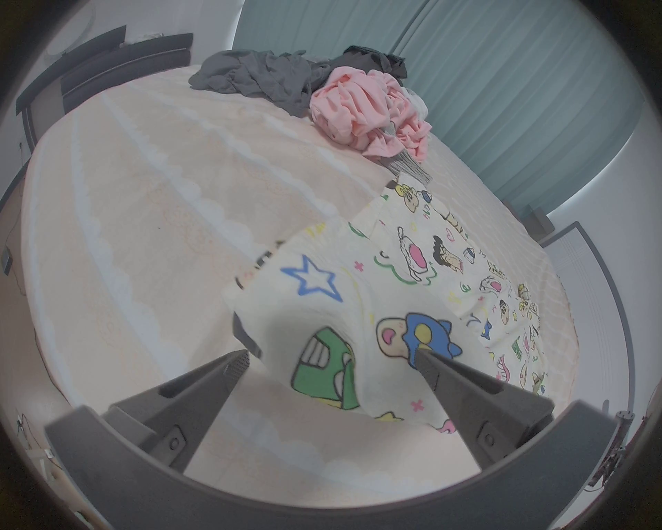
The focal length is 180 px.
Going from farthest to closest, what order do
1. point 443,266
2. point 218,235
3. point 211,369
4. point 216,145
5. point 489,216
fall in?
point 489,216
point 443,266
point 216,145
point 218,235
point 211,369

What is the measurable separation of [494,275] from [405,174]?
0.212 metres

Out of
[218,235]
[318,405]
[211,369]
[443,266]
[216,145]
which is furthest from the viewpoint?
[443,266]

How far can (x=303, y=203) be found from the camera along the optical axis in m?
0.151

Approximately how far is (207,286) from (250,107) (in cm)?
27.6

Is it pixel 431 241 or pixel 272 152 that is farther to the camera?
pixel 431 241

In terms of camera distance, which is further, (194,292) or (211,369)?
(194,292)

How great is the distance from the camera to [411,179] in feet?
0.758

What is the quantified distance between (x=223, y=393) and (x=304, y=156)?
22.2 centimetres

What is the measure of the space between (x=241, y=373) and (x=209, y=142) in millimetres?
207

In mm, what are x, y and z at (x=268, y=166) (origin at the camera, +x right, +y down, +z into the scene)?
(-61, -97, 156)

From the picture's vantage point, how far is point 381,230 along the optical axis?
16.9 cm

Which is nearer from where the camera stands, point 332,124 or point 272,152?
point 272,152

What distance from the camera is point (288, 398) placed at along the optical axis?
0.268 ft

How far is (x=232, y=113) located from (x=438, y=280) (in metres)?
0.333

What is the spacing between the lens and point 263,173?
0.149m

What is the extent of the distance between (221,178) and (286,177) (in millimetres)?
59

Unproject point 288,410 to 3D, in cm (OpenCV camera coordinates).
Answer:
(-2.3, 7.8, 7.9)

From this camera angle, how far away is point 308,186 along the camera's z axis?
0.537 ft

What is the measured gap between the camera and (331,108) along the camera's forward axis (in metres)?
0.185

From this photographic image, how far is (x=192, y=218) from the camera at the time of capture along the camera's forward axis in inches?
4.03

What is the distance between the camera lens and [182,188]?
0.107 m

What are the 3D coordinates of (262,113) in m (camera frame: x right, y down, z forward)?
(-0.099, -0.221, 0.201)
